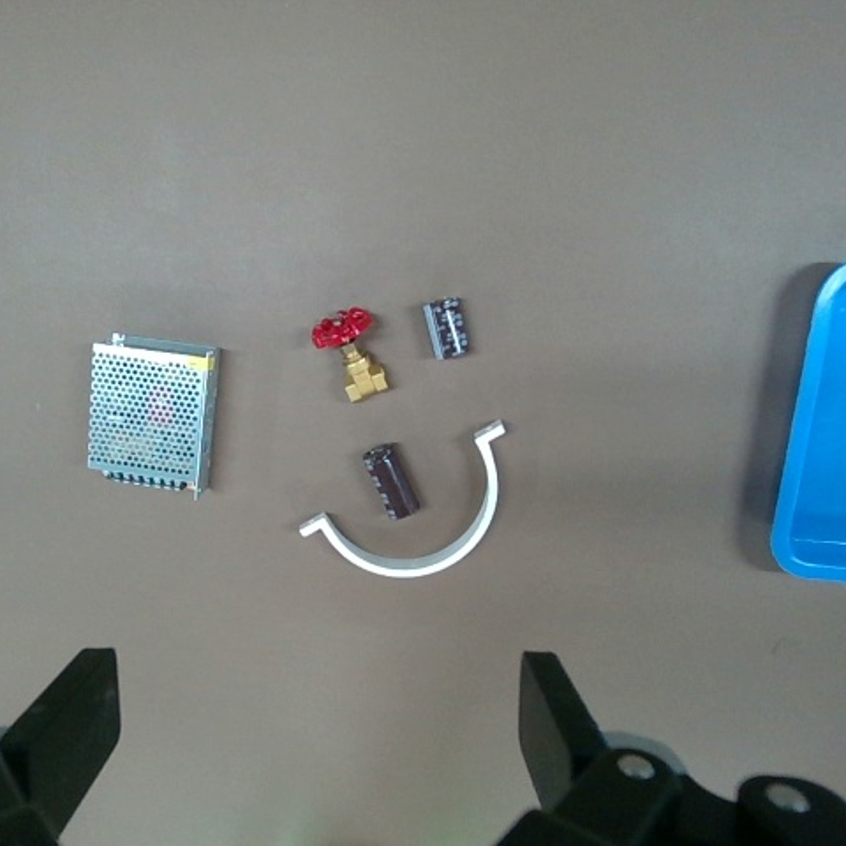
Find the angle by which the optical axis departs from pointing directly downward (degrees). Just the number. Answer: 10
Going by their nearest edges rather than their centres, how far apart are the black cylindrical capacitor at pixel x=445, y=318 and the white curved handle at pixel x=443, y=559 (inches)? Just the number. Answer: 2.8
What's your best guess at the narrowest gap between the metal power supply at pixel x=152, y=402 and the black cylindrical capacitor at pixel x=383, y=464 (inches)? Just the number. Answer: 5.2
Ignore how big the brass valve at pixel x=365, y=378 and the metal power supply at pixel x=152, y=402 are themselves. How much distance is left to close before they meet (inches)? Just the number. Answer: 3.1
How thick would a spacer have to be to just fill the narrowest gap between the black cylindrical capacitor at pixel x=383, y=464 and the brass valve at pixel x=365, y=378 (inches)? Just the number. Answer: 1.7
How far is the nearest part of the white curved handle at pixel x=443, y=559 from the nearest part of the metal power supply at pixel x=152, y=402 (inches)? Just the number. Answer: 3.6
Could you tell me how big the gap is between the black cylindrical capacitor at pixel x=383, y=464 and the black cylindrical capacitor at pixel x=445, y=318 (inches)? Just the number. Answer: 3.3
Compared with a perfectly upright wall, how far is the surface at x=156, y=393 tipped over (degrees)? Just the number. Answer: 88
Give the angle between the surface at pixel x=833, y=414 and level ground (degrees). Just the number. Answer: 0
